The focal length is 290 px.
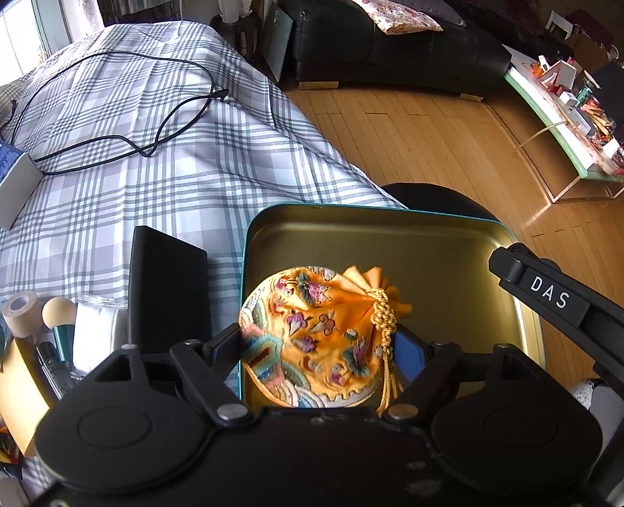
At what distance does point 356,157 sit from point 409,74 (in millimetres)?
497

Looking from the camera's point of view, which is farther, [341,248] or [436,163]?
[436,163]

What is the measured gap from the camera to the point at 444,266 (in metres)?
0.290

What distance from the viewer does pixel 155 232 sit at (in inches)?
7.42

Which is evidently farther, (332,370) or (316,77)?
(316,77)

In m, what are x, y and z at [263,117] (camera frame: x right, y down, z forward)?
(-0.086, -0.214, 0.407)

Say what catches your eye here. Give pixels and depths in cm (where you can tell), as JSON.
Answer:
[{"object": "round-headed brush", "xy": [59, 312]}, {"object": "open tin", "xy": [429, 250], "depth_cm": 29.5}, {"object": "flat black case", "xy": [168, 289], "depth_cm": 18.6}, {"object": "embroidered orange pouch", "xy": [312, 335], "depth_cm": 11.9}, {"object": "checked bedspread", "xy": [156, 164], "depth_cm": 28.2}]

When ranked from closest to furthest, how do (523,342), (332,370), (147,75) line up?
(332,370), (523,342), (147,75)

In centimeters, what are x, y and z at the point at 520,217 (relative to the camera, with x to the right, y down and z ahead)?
(72.3, -14.4, 86.6)

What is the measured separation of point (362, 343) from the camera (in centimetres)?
12.0

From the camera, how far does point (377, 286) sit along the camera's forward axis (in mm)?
131

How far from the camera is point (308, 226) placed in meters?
0.282

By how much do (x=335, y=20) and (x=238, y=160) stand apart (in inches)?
29.46

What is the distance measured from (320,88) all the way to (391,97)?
292mm

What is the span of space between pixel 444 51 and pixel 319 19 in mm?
507

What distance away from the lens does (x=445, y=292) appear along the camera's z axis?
0.278 m

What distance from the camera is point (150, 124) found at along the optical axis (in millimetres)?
307

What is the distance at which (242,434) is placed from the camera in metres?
0.052
